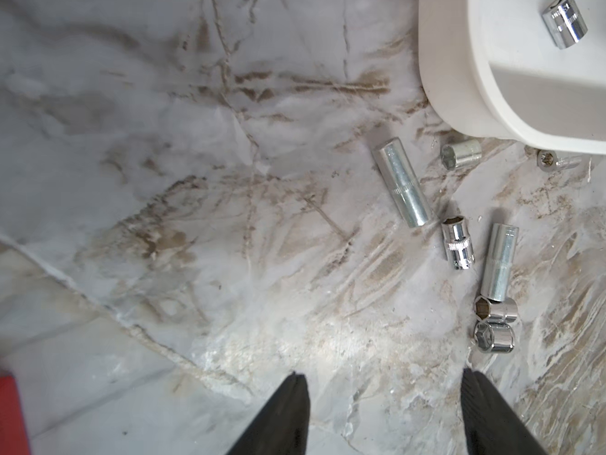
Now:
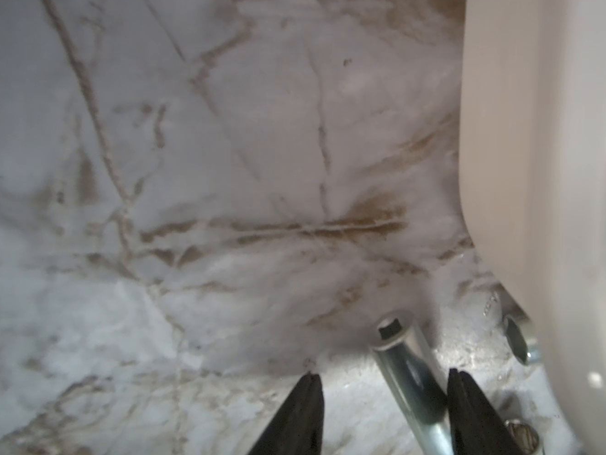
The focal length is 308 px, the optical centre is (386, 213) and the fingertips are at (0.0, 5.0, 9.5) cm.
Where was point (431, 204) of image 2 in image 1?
[402, 80]
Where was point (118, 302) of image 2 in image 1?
[216, 122]
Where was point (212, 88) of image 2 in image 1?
out of view
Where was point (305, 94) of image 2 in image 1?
[336, 6]
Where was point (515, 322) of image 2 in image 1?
[448, 147]
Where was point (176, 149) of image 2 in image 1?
[261, 25]
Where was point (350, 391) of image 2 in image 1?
[359, 195]
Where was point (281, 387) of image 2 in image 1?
[318, 190]
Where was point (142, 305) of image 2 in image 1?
[232, 126]
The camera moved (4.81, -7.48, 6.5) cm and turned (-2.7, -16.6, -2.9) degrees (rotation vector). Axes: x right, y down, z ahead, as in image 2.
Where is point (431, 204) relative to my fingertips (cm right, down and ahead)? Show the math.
Match in image 1: (402, 80)
Lens distortion: small, but non-square pixels can throw off triangulation
Depth by eye: about 9.6 cm
Right of the camera = (x - centre x) * depth / focal length = (431 - 386) * 9.6 / 308 = 1.4 cm
Down from the camera = (y - centre y) * depth / focal length = (204 - 213) * 9.6 / 308 = -0.3 cm
Offset = (right, down, depth) - fingertips = (1.4, -0.3, 9.6) - (0.0, 5.0, 9.5) = (1.4, -5.3, 0.1) cm
Would closing now pinch that exact spot? no
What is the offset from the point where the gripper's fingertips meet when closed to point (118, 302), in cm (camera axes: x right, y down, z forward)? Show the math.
Match in image 1: (216, 122)
Lens distortion: small
Without the rotation = (216, 122) rotated by (2.7, 16.6, 2.9) degrees = (322, 111)
Parallax in x = 322 - 118 = 204 px
Pixels from centre = 322 - 386 = -64 px
Depth = (focal length * move right - pixels from centre * move ahead) / parallax = (308 * 4.81 - (-64) * 6.5) / 204 = (1481.48 - (-416)) / 204 = 1897.48 / 204 = 9.3 cm
Right of the camera: about -8.1 cm
Down from the camera: about 2.5 cm
Offset = (right, down, depth) - fingertips = (-8.1, 2.5, 9.3) - (0.0, 5.0, 9.5) = (-8.1, -2.5, -0.2) cm
Would closing now pinch that exact spot? no
